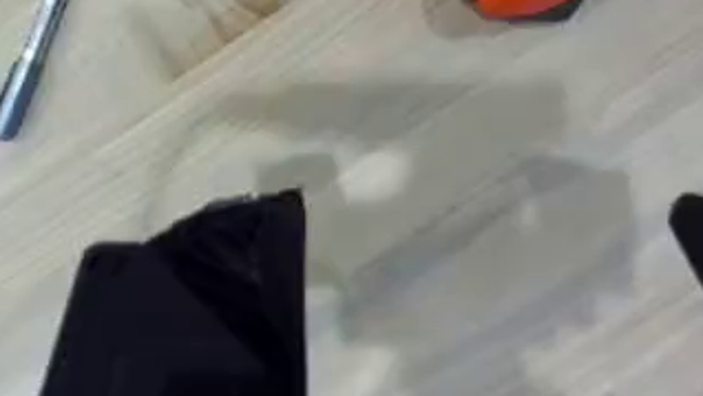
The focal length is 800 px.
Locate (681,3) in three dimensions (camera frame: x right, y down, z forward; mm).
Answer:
(171, -101, 422)

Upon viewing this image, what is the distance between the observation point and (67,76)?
0.42 meters

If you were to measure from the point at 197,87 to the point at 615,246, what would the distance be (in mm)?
235

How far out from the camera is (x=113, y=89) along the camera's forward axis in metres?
0.42

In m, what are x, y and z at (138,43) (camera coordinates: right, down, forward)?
(-0.115, -0.083, 0.423)

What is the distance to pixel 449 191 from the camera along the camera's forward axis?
42.8 centimetres

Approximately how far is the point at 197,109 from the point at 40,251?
115mm

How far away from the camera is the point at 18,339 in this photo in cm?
43.2

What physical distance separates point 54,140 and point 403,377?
0.23 metres

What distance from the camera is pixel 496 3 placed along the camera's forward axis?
0.38 metres

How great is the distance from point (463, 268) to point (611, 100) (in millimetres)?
117

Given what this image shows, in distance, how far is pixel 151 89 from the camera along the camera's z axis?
0.42 m

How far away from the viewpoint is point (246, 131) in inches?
16.77

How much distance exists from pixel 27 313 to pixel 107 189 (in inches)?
3.15

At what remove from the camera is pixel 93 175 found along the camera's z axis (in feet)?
1.40

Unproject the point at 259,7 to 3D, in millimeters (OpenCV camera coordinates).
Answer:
(-49, -102, 422)

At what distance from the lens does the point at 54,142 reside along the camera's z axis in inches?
16.78

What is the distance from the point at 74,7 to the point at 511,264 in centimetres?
27.1
